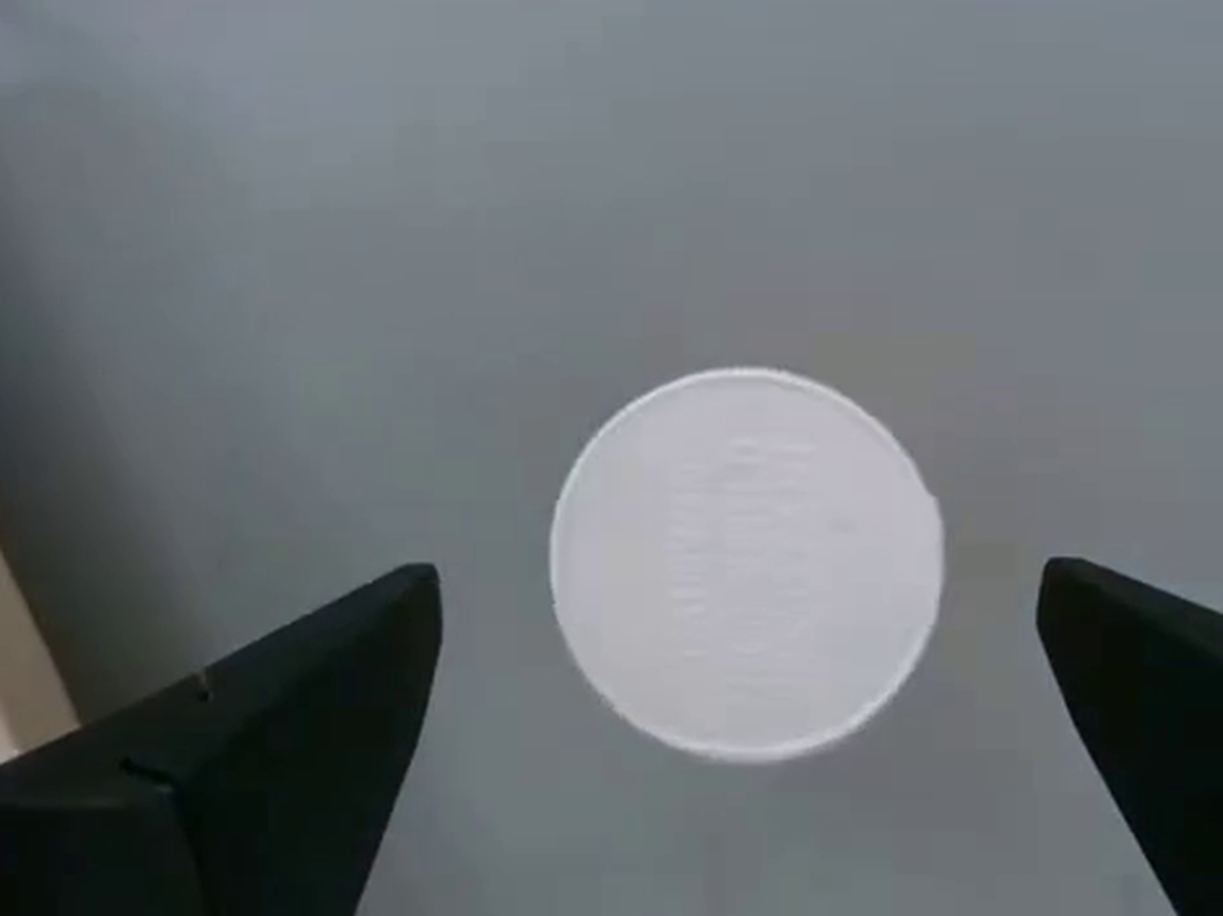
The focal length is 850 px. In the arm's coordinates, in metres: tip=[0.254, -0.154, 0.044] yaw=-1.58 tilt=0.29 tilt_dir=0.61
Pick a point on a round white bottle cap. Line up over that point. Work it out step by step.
Round white bottle cap: pixel (745, 563)
Spot straight below the gripper: (763, 614)
Error right in the image: about -0.001 m
Error up in the image: about 0.010 m
Image right, in the arm's axes = (cos(yaw), sin(yaw)) = (cos(-1.58), sin(-1.58)) = (-0.009, -1.000)
Image up, in the arm's axes = (-sin(yaw), cos(yaw)) = (1.000, -0.009)
Move = error right * image right + error up * image up = -0.001 * (-0.009, -1.000) + 0.010 * (1.000, -0.009) = (0.010, 0.001) m
Goal = tip + move = (0.254, -0.154) + (0.010, 0.001) = (0.264, -0.153) m
Length of the move = sqrt(0.010^2 + 0.001^2) = 0.010 m
Lined up before moving (within 0.02 m)? 0.010 < 0.02, so yes
